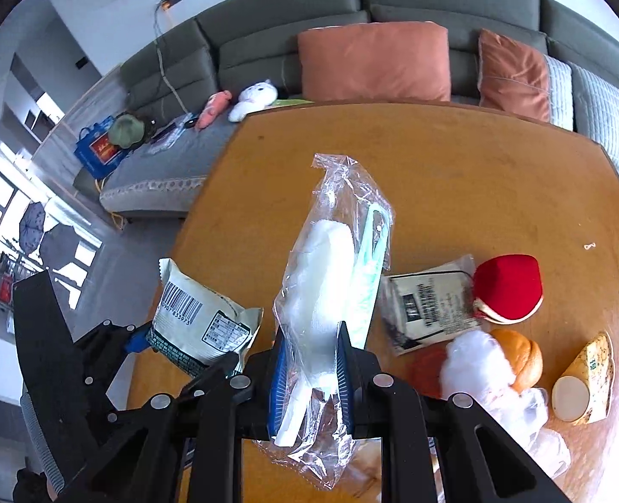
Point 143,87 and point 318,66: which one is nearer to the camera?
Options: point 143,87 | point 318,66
point 318,66

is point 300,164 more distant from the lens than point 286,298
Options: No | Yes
Yes

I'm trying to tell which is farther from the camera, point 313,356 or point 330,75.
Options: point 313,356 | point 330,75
point 330,75

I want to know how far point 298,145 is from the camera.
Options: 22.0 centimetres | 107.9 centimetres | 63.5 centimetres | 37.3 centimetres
37.3 centimetres

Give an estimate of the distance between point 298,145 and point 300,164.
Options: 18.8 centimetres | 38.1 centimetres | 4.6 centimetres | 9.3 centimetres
4.6 centimetres

